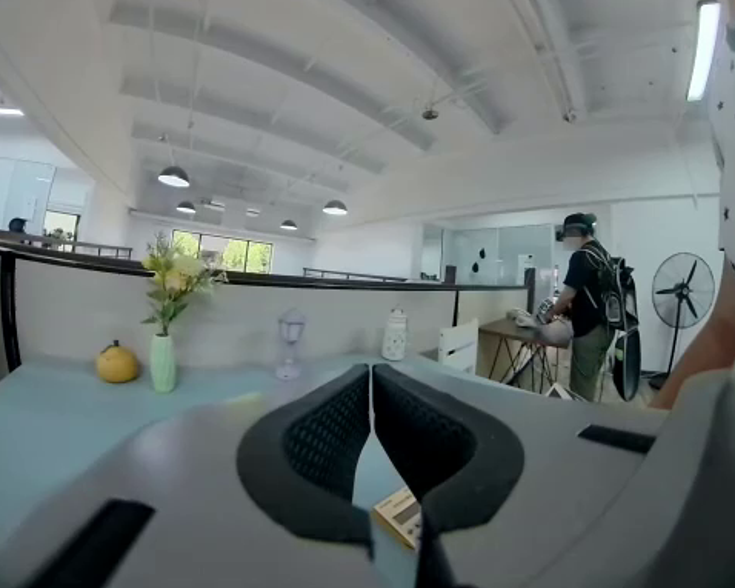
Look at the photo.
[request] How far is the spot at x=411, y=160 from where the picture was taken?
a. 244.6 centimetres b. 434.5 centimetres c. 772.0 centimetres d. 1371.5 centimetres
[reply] b
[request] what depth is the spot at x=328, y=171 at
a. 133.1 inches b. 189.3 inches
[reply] b
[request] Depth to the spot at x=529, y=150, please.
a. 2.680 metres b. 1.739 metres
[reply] a
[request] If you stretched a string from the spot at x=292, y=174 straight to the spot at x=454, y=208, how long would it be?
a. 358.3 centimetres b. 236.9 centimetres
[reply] a
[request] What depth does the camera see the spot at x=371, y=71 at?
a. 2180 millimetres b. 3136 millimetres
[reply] a
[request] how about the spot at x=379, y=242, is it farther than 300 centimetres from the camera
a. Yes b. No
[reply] a
